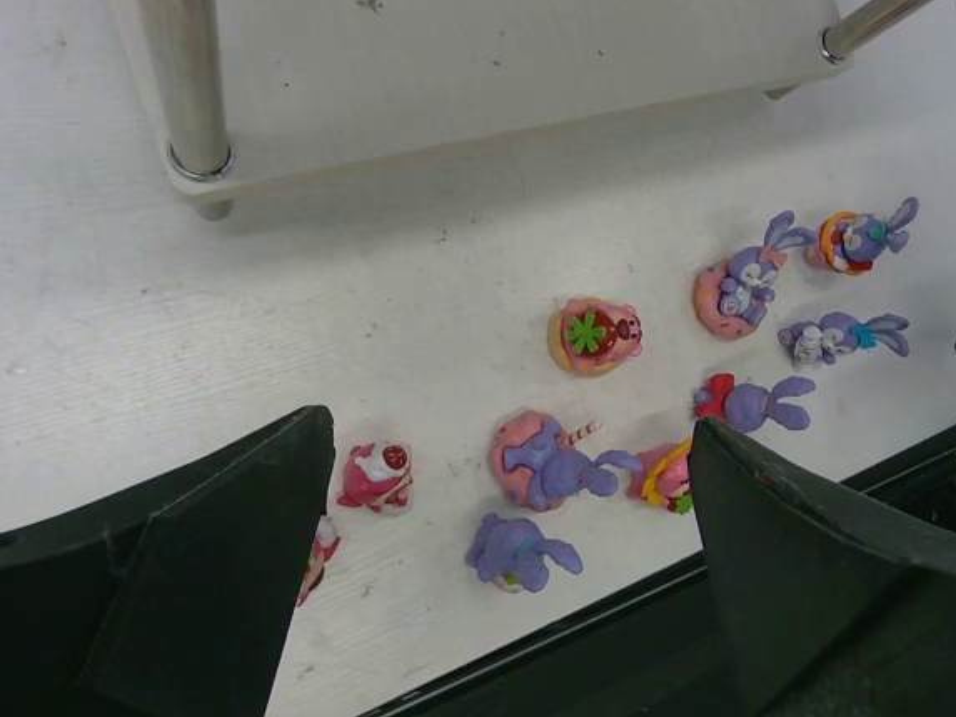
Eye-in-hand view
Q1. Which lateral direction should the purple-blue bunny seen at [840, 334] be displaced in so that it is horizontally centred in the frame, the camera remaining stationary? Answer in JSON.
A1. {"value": "left"}

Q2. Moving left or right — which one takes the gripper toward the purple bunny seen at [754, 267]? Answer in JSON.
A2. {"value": "right"}

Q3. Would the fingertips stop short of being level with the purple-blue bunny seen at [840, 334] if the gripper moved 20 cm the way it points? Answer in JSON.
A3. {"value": true}

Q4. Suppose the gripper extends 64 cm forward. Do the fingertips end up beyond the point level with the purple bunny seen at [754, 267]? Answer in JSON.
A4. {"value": true}

